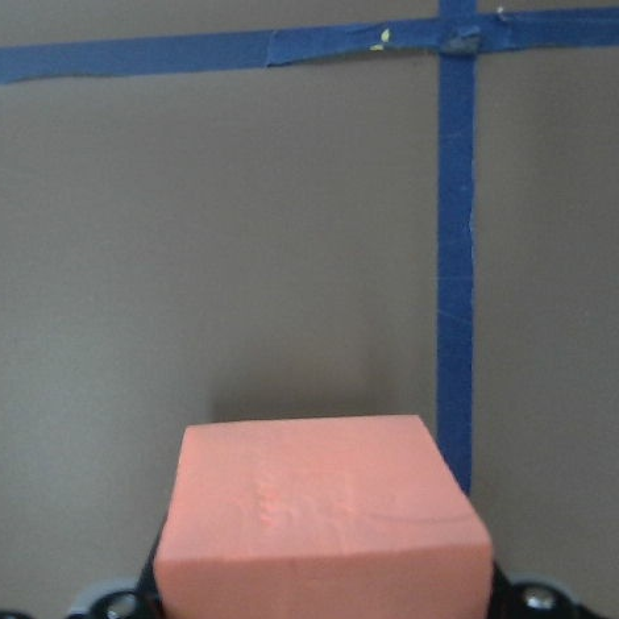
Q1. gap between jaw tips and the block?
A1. Approx. 4.2 centimeters.

